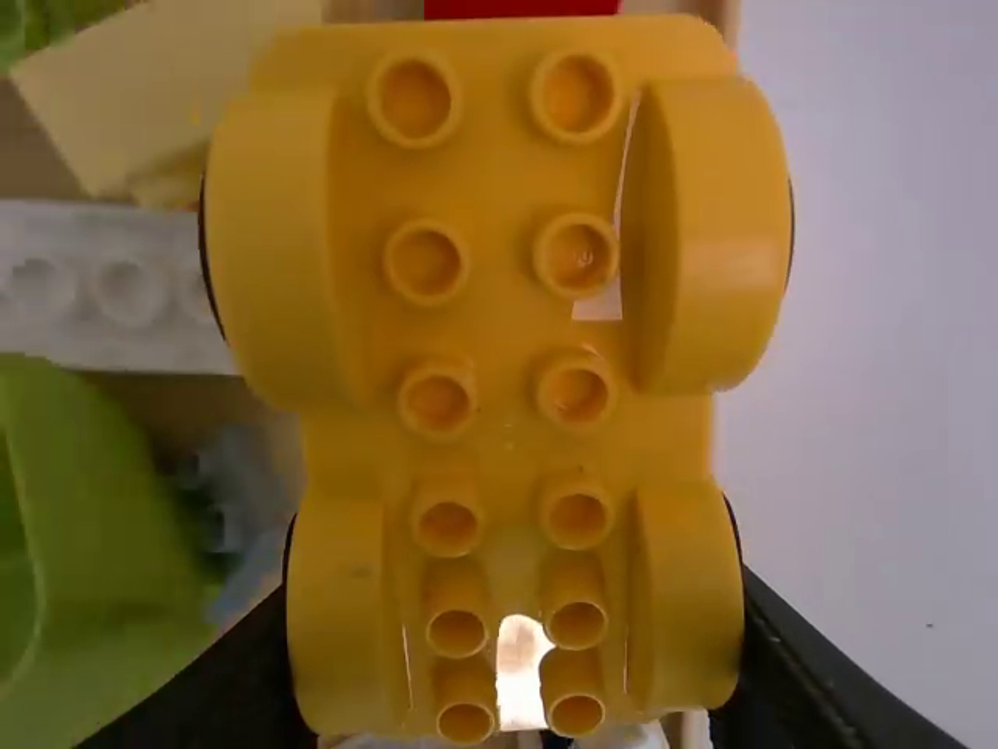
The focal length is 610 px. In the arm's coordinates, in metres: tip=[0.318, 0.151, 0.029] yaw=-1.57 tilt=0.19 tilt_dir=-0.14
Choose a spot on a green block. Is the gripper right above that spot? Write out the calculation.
Green block: at (78, 517)
Spot straight below the gripper: (515, 601)
Gap right in the image ≈ -0.071 m
Gap up in the image ≈ 0.011 m
Image right, in the arm's axes = (cos(yaw), sin(yaw)) = (cos(-1.57), sin(-1.57)) = (0.001, -1.000)
Image up, in the arm's axes = (-sin(yaw), cos(yaw)) = (1.000, 0.001)
Move = gap right · image right + gap up · image up = -0.071 · (0.001, -1.000) + 0.011 · (1.000, 0.001) = (0.011, 0.071) m
Target = tip + move = (0.318, 0.151) + (0.011, 0.071) = (0.329, 0.222) m
Length of the move = √(0.011² + 0.071²) = 0.072 m
Lined up (within 0.02 m)? 0.072 ≥ 0.02, so no
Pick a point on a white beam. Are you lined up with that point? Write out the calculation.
White beam: at (117, 287)
Spot straight below the gripper: (515, 601)
Gap right in the image ≈ -0.075 m
Gap up in the image ≈ 0.045 m
Image right, in the arm's axes = (cos(yaw), sin(yaw)) = (cos(-1.57), sin(-1.57)) = (0.001, -1.000)
Image up, in the arm's axes = (-sin(yaw), cos(yaw)) = (1.000, 0.001)
Move = gap right · image right + gap up · image up = -0.075 · (0.001, -1.000) + 0.045 · (1.000, 0.001) = (0.045, 0.075) m
Target = tip + move = (0.318, 0.151) + (0.045, 0.075) = (0.363, 0.226) m
Length of the move = √(0.045² + 0.075²) = 0.087 m
Lined up (within 0.02 m)? 0.087 ≥ 0.02, so no
